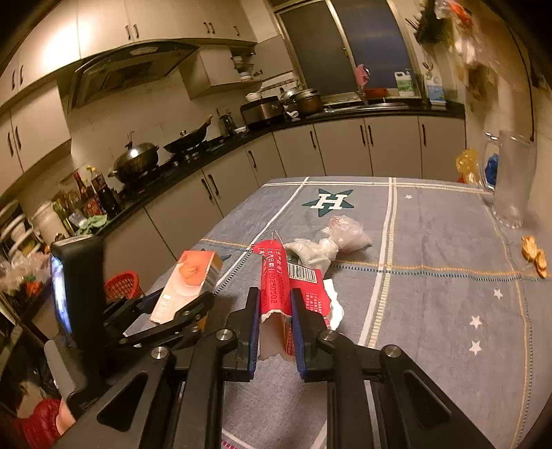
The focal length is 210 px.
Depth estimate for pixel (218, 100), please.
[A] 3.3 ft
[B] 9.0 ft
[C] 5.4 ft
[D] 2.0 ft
C
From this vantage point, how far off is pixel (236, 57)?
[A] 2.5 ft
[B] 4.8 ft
B
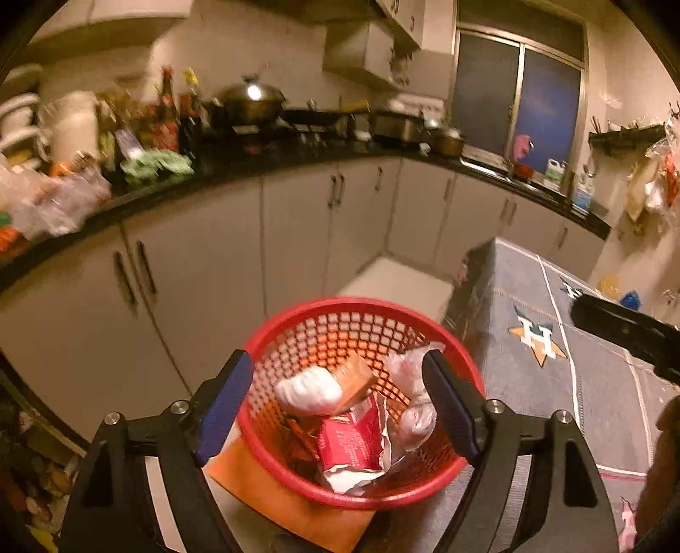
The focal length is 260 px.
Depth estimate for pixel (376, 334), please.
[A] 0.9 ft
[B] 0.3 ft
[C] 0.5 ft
A
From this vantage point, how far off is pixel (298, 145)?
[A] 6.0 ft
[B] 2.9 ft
B
